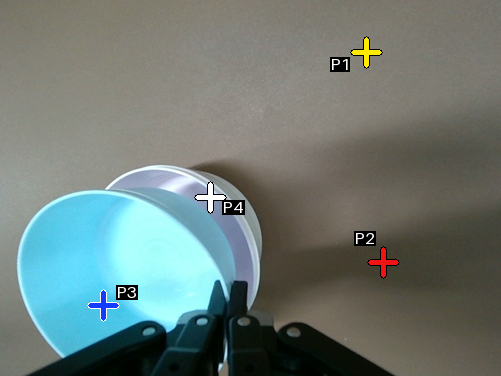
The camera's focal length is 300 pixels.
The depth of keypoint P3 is 18.7 cm.
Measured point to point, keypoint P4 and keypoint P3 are 9.6 cm apart.
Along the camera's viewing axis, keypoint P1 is 18.0 cm out.
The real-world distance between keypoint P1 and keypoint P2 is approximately 13.3 cm.
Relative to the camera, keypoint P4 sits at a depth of 21.6 cm.
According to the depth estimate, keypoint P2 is 20.1 cm from the camera.
